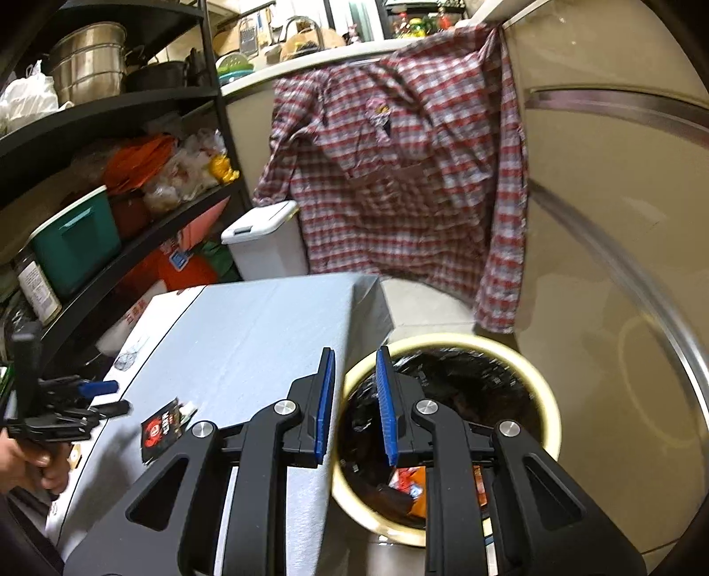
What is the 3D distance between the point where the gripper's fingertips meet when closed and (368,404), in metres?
0.208

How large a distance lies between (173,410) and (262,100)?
2.937 feet

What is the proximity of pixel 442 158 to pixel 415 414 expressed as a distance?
57.2 cm

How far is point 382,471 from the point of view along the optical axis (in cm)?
35.3

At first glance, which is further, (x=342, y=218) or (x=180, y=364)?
(x=342, y=218)

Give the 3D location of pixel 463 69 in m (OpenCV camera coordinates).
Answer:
(0.220, -0.444, 0.378)

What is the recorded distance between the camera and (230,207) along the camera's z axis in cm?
89.7

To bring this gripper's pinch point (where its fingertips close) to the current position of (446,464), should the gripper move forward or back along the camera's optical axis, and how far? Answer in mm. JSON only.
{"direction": "back", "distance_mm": 74}

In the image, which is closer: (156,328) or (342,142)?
(156,328)

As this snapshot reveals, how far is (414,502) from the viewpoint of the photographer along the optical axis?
0.339 metres

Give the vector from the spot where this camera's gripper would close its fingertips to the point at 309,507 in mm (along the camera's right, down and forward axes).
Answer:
(-42, 157, 54)

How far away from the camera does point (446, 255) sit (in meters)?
0.811

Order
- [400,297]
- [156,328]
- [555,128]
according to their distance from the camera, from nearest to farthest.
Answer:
[555,128]
[156,328]
[400,297]

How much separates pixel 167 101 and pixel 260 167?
1.376ft

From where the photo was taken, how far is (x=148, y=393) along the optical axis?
312 mm

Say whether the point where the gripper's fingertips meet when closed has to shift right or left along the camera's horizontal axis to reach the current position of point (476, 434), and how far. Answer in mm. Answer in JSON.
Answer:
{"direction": "right", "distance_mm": 36}

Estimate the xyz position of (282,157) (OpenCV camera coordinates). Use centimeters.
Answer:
(-23.2, -42.9, 77.7)

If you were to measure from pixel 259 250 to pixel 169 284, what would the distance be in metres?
0.288

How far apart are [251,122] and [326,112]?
269 mm

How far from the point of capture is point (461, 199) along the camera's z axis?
0.532 m

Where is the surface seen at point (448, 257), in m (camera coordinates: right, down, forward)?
(0.292, -0.104, 0.805)

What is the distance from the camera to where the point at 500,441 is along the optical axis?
2.38 inches

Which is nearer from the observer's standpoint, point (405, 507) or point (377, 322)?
point (405, 507)

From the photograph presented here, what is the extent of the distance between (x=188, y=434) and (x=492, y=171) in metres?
0.620

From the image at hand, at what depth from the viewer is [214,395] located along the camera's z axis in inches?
12.00

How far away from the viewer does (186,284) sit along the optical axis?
2.265 ft

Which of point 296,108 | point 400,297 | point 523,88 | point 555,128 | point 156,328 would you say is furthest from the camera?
point 400,297
